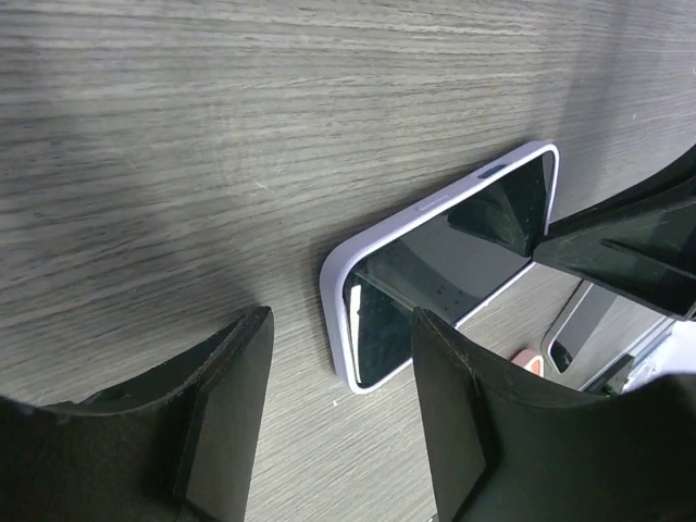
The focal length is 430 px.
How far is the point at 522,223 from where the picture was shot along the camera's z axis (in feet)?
0.751

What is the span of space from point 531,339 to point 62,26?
32.4 cm

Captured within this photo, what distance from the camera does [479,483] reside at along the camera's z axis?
0.236 feet

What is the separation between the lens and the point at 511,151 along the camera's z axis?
0.213 metres

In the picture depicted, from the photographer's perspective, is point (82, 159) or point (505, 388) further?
point (82, 159)

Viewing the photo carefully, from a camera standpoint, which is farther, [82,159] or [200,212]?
[200,212]

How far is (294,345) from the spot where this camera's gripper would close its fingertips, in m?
0.030

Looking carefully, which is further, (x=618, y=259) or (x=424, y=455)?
(x=424, y=455)

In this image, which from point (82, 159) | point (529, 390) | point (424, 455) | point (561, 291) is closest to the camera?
point (529, 390)

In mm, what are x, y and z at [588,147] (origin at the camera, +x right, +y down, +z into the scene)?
(151, -73, 266)

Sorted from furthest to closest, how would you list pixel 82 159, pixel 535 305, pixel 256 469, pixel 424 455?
pixel 535 305 > pixel 424 455 > pixel 256 469 > pixel 82 159

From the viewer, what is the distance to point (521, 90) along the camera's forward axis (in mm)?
200

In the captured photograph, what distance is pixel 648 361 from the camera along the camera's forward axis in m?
0.641

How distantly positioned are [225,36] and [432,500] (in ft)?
1.079

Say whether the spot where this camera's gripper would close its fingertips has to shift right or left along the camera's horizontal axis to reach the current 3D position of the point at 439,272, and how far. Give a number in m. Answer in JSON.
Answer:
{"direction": "right", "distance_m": 0.044}

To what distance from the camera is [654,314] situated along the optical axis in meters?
0.564

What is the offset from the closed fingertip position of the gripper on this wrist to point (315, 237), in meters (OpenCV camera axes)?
(-0.009, -0.028, 0.006)

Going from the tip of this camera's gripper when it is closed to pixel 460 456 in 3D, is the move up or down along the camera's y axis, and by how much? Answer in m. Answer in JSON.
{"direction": "down", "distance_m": 0.019}

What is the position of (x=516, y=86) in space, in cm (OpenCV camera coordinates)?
(7.7, -8.2, 19.7)

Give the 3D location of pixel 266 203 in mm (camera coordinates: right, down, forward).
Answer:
(-26, -19, 137)

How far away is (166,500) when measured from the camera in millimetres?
66

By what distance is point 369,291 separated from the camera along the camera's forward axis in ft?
0.546

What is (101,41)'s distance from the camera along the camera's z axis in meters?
0.096

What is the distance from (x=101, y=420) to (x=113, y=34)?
0.090 meters

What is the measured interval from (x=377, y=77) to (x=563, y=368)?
1.080 feet

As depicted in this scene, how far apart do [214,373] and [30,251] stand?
58mm

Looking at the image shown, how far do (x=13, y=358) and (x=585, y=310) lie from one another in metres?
0.375
